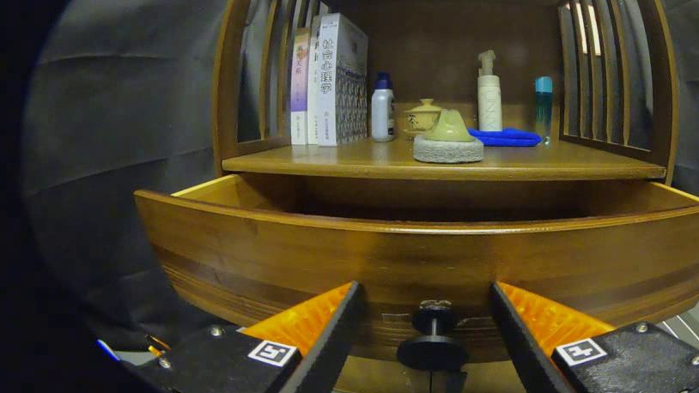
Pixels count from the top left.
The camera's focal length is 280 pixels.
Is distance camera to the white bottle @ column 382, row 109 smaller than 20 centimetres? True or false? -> False.
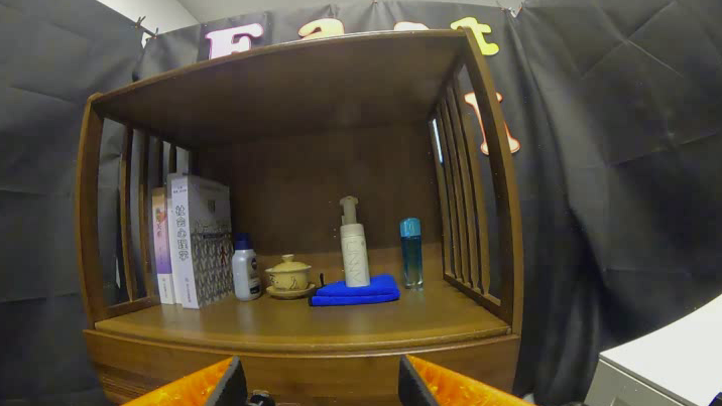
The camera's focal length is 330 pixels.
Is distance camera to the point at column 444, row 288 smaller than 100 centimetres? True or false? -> True.
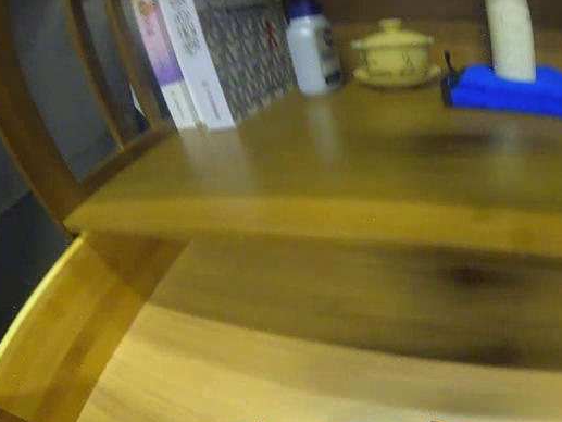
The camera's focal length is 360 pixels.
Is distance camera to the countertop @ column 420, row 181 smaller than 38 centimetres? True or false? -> True.
